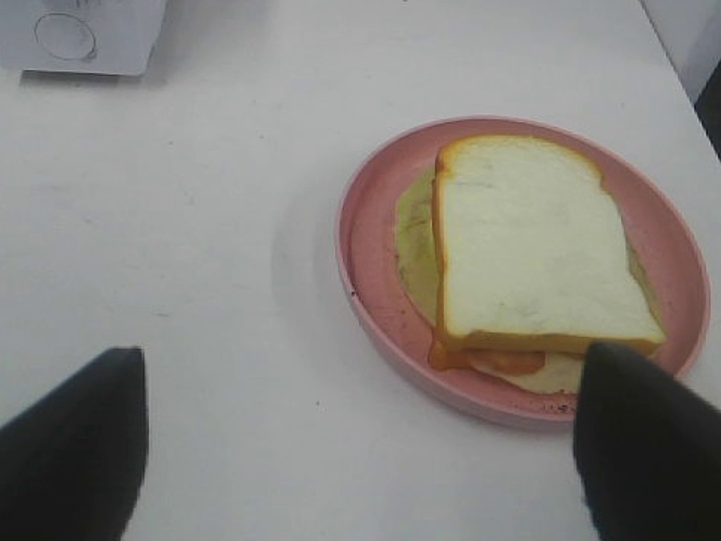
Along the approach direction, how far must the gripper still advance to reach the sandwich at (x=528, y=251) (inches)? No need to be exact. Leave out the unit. 10
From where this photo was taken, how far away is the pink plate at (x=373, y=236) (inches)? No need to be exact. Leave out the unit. 17
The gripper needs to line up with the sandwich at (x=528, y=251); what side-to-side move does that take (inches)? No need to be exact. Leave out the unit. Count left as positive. -4
